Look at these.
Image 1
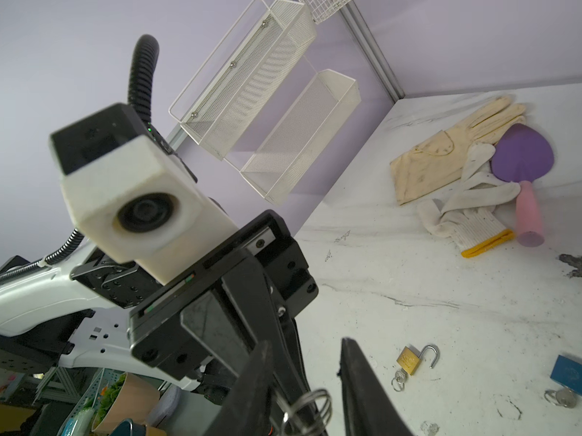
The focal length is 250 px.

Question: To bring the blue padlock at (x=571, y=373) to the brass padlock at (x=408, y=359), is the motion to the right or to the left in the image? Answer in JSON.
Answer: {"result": "left"}

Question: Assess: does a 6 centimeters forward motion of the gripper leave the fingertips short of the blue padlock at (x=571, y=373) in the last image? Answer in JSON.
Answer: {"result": true}

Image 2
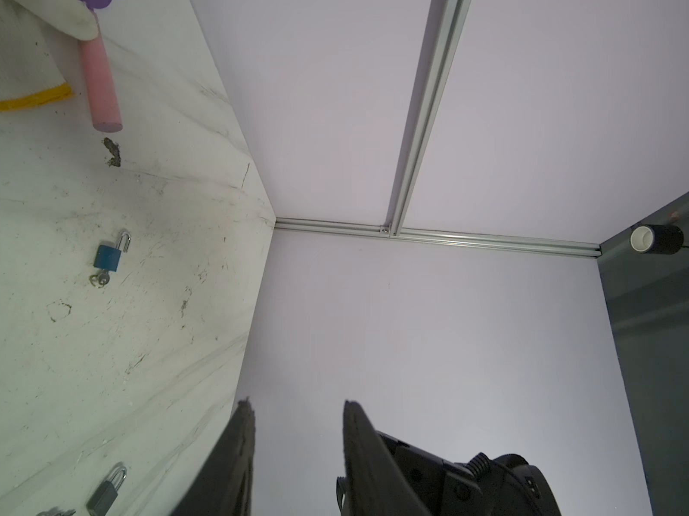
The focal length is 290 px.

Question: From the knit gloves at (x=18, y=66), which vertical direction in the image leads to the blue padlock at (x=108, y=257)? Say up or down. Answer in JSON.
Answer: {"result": "down"}

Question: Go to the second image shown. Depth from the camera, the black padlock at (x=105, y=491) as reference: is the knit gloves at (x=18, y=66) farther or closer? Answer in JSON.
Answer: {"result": "closer"}

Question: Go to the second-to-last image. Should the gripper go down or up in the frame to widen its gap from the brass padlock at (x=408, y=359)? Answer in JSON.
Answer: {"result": "up"}

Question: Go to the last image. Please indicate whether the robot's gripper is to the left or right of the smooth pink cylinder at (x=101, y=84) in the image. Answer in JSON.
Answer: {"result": "right"}

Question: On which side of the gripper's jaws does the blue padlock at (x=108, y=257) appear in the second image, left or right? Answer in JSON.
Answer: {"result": "left"}

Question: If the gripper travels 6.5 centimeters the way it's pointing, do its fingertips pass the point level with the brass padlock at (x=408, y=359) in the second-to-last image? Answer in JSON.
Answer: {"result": false}

